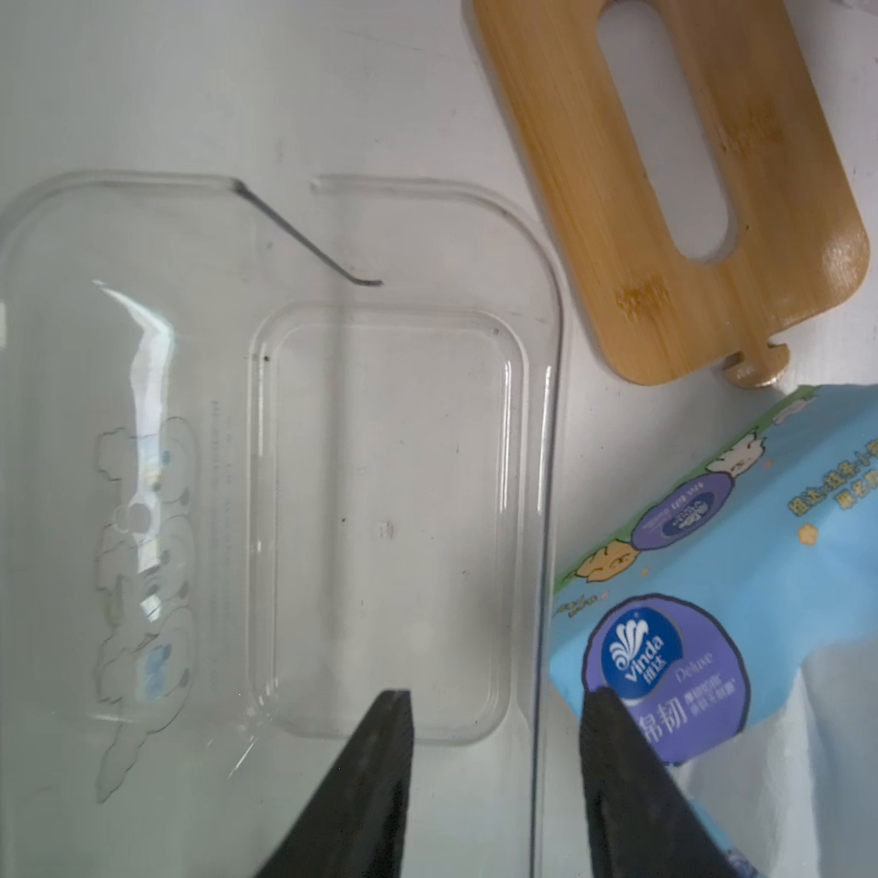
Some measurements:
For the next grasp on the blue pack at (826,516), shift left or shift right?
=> right
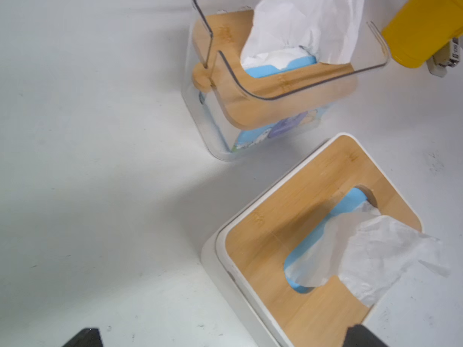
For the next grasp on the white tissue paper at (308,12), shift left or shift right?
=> right
